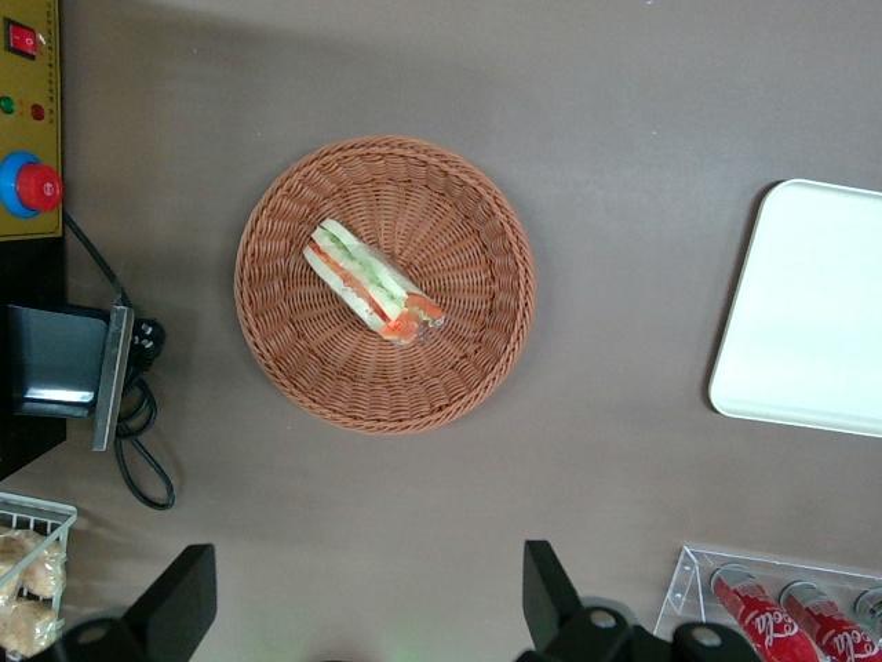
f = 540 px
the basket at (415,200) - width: 29 cm
